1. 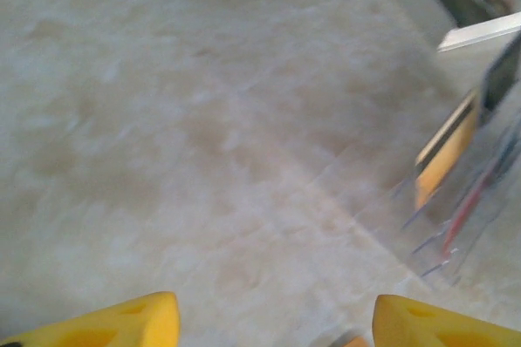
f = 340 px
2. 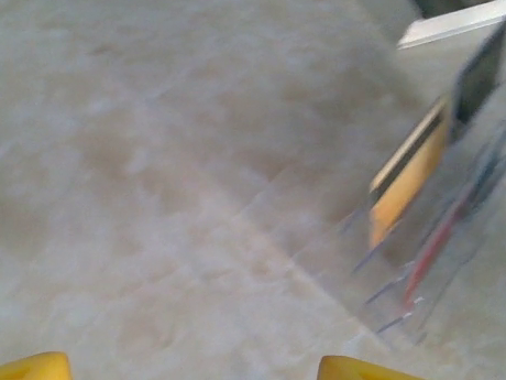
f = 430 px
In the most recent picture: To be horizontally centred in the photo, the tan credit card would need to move left.
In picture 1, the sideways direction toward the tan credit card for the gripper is right.
